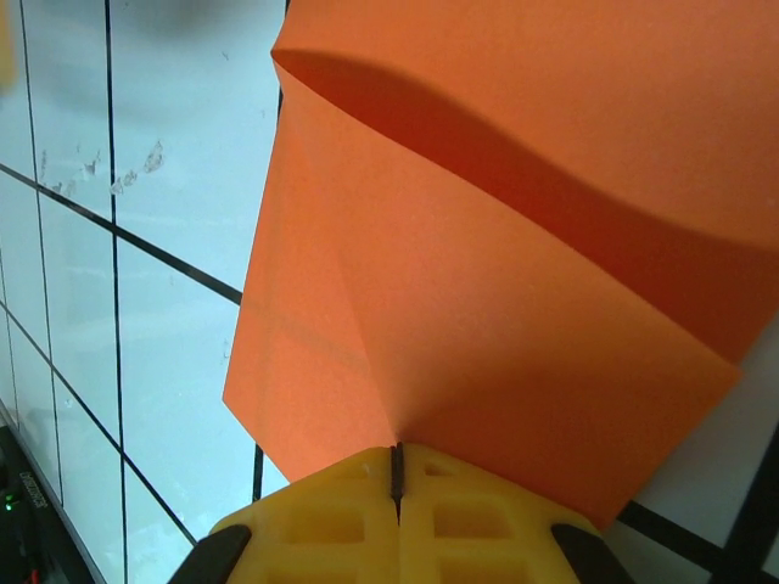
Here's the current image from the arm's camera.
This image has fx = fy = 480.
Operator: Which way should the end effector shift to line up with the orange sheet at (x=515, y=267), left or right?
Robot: The orange sheet at (x=515, y=267)? right.
